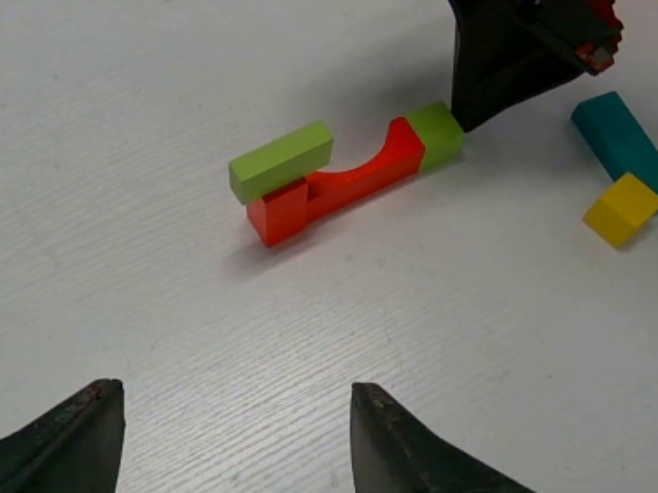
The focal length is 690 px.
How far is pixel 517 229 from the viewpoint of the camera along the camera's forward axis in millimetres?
401

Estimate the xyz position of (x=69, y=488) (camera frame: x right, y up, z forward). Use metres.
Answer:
(-0.041, -0.038, 0.102)

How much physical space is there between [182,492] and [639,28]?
0.400 m

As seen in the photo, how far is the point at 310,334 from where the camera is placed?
1.195 feet

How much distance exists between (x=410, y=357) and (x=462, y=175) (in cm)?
11.7

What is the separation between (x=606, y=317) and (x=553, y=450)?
0.081 metres

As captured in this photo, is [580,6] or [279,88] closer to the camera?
[580,6]

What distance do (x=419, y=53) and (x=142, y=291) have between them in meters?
0.230

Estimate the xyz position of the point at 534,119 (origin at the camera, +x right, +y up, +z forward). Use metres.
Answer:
(0.122, 0.075, 0.436)

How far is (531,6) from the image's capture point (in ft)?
1.076

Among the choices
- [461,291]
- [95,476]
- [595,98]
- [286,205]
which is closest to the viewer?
[95,476]

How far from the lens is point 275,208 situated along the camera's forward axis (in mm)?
355

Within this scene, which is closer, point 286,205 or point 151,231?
point 286,205

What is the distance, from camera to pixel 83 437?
111mm

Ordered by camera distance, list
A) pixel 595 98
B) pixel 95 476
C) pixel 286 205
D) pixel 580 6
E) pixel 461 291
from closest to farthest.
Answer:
pixel 95 476
pixel 580 6
pixel 286 205
pixel 461 291
pixel 595 98

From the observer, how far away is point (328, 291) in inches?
14.82

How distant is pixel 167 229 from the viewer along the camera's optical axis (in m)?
0.387

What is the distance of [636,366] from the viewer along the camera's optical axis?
36.9 cm

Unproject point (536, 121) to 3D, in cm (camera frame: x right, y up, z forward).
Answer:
(12.3, 7.4, 43.6)

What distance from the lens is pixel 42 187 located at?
0.394 meters

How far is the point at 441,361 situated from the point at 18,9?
35.5cm

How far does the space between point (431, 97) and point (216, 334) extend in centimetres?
20.0

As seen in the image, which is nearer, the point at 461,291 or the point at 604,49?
the point at 604,49
